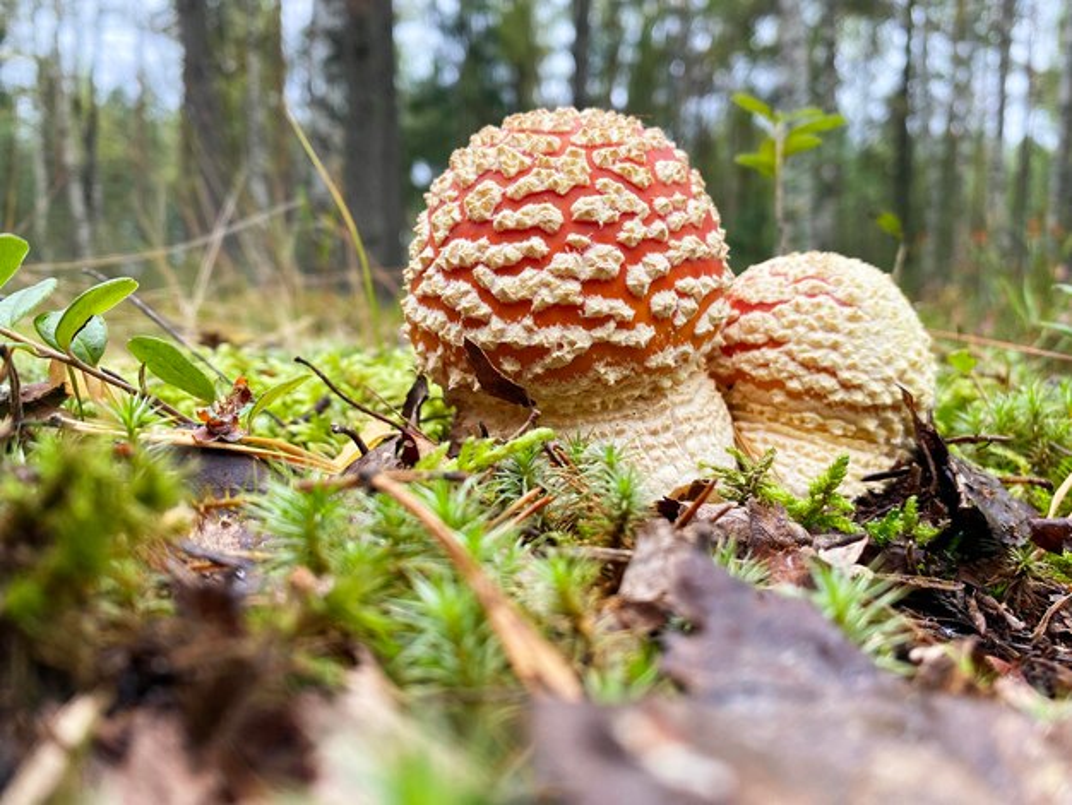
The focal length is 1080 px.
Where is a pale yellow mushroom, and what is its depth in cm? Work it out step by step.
Pixel: (822, 365)
Endpoints: (785, 256), (863, 490)
Apparent span = sqrt((863 - 785)^2 + (490 - 256)^2) = 247 px
Real span ≈ 6.2 cm
Depth = focal length * real span / apparent span = 1080 * 6.2 / 247 = 27.1 cm
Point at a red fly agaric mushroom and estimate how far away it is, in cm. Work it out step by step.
Pixel: (577, 286)
Endpoints: (478, 132), (694, 475)
Apparent span = sqrt((694 - 478)^2 + (475 - 132)^2) = 405 px
Real span ≈ 9.1 cm
Depth = focal length * real span / apparent span = 1080 * 9.1 / 405 = 24.3 cm
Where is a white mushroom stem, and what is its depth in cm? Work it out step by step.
Pixel: (625, 422)
Endpoints: (447, 398), (732, 435)
Apparent span = sqrt((732 - 447)^2 + (435 - 398)^2) = 287 px
Real span ≈ 6.8 cm
Depth = focal length * real span / apparent span = 1080 * 6.8 / 287 = 25.6 cm
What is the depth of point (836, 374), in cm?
26.6
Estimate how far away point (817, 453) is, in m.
0.270
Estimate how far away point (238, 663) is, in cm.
14.5
